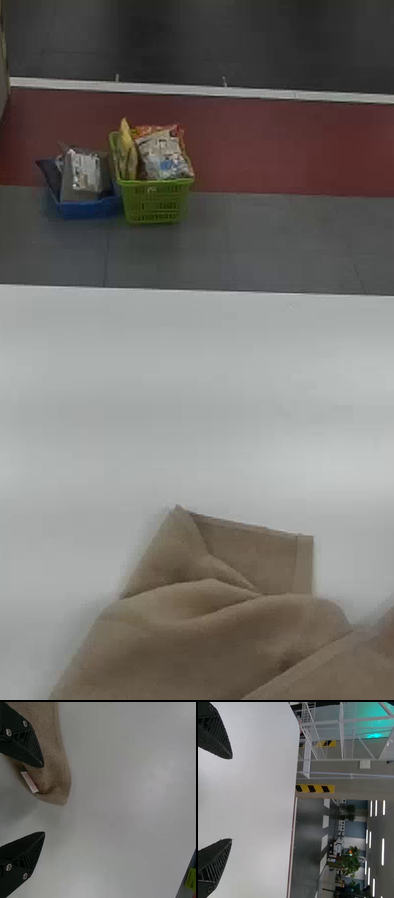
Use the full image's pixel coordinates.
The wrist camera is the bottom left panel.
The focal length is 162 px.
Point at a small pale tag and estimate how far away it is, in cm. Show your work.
Position in the image: (29, 781)
Edge pixels: (23, 771), (35, 792)
Size in the image = √((35 - 23)² + (792 - 771)²) = 24 px
Real size ≈ 3.0 cm
Depth = focal length · real size / size in the image = 162 · 3.0 / 24 = 20.2 cm
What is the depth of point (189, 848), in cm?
36.1
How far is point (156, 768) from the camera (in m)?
0.318
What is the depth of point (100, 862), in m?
0.251
